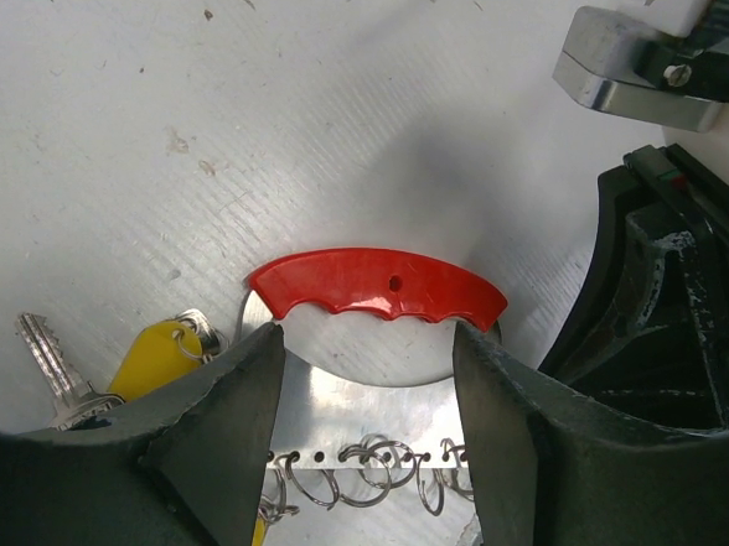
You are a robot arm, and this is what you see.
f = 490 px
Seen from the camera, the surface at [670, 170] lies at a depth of 16.2 cm.
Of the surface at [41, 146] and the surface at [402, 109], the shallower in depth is the surface at [41, 146].
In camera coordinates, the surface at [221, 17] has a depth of 18.8 cm.
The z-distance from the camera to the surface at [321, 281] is 19.1 cm.
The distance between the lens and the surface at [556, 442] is 6.7 cm.
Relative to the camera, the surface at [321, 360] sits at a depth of 19.3 cm.
